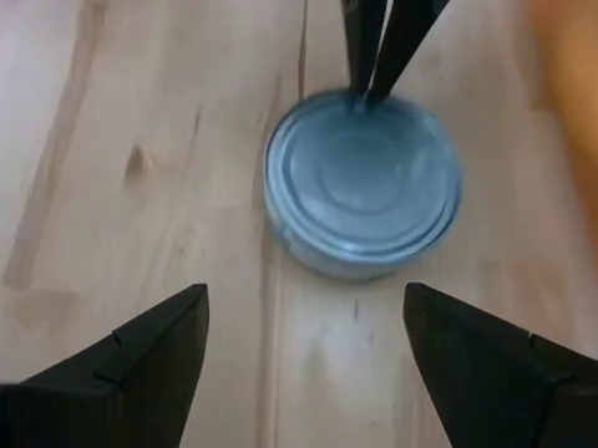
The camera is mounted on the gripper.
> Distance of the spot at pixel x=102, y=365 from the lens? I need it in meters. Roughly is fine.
About 0.06 m.
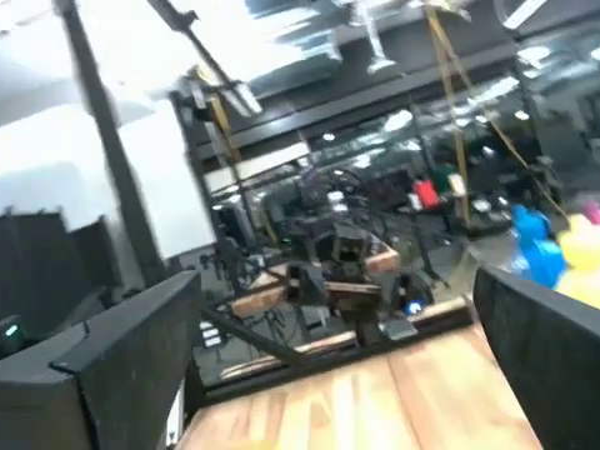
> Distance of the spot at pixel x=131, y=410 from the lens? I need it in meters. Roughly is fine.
About 0.07 m.
